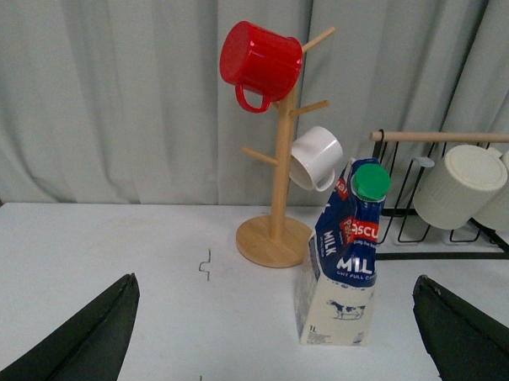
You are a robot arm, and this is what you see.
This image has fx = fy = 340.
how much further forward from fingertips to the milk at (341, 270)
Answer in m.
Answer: 0.150 m
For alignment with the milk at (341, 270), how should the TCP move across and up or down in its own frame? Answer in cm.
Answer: Right 8.2 cm, then down 12.6 cm
